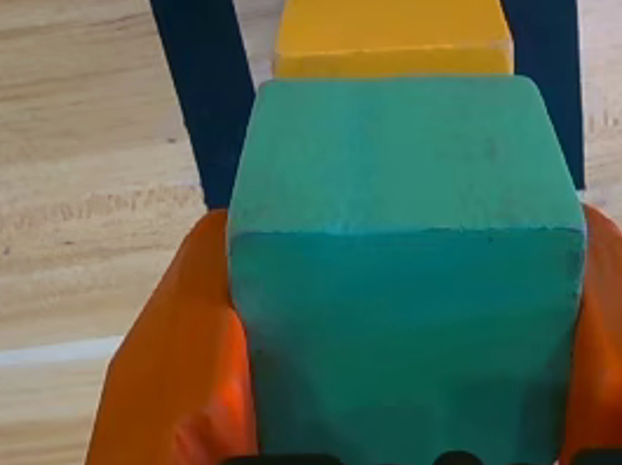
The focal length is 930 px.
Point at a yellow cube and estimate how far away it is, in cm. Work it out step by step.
Position in the image: (430, 22)
Edges: (279, 28), (504, 23)
Size in the image = sqrt((504 - 279)^2 + (28 - 23)^2) = 225 px
True size: about 3.8 cm
Distance = focal length * true size / size in the image = 930 * 3.8 / 225 = 15.7 cm
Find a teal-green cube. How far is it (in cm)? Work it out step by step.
Position in the image: (404, 233)
Edges: (231, 279), (583, 270)
Size in the image = sqrt((583 - 231)^2 + (279 - 270)^2) = 352 px
True size: about 4.3 cm
Distance = focal length * true size / size in the image = 930 * 4.3 / 352 = 11.4 cm
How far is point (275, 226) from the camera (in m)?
0.112
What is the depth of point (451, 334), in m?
0.117
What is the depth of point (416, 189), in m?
0.117
